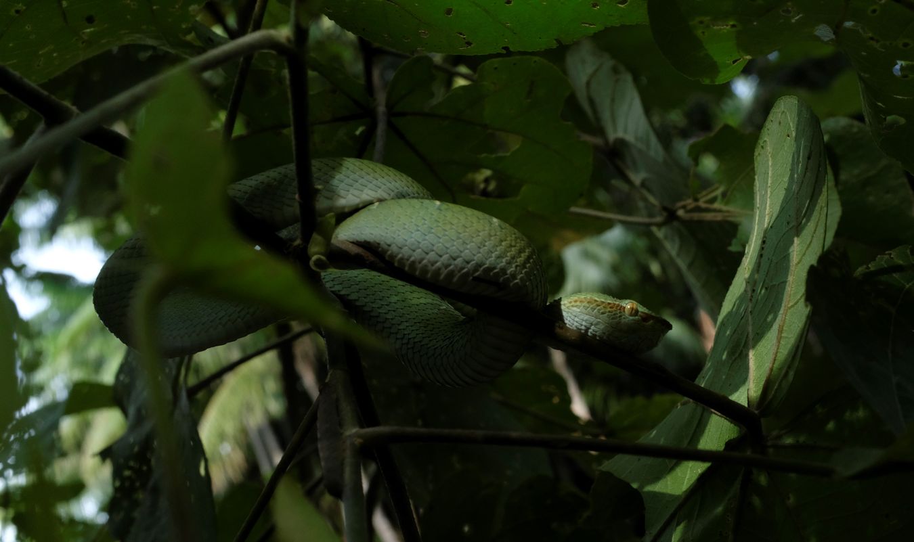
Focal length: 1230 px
<question>Q: distance between the snake coil loop near <391, 300> and the large green leaf near <751, 321>, in meters?</question>
<answer>roughly 0.202 m</answer>
<question>What is the depth value of the snake coil loop, in meters?</question>
<answer>roughly 0.667 m</answer>
